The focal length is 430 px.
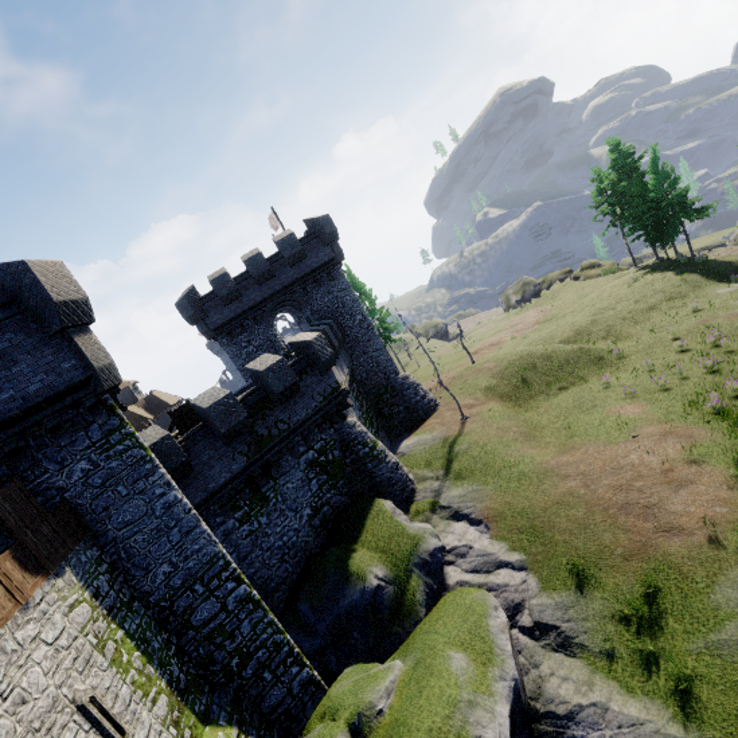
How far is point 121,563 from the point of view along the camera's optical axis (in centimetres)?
1117

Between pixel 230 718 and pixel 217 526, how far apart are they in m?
7.53

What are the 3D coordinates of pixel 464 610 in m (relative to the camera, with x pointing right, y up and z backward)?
(3.20, -8.22, -14.35)

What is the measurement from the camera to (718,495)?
13.9 metres

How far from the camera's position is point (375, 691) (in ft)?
38.6

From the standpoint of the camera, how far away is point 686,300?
3222 centimetres

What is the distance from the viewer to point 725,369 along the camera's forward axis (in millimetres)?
22189

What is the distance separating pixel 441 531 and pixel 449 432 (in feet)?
26.6

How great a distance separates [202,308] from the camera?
2819 centimetres

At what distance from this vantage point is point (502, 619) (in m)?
13.9

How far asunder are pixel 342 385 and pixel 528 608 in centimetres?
1288

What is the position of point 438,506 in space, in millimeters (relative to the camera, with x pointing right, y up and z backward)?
(3341, -6695, -20734)

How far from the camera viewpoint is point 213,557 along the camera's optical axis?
12612 mm

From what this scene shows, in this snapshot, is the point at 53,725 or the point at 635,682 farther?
the point at 635,682

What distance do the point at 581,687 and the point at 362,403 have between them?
19361mm

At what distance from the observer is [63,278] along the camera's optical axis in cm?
1128

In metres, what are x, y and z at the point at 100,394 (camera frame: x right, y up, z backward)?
(-7.44, -0.72, -11.53)

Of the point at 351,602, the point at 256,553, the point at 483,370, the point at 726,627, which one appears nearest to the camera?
the point at 726,627

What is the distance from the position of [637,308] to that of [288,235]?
27034 mm

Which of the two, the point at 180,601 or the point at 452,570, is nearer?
the point at 180,601

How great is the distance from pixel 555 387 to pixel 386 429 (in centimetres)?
1159

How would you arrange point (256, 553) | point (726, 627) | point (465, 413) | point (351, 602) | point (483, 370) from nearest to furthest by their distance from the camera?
point (726, 627), point (351, 602), point (256, 553), point (465, 413), point (483, 370)

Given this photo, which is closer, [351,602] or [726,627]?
[726,627]
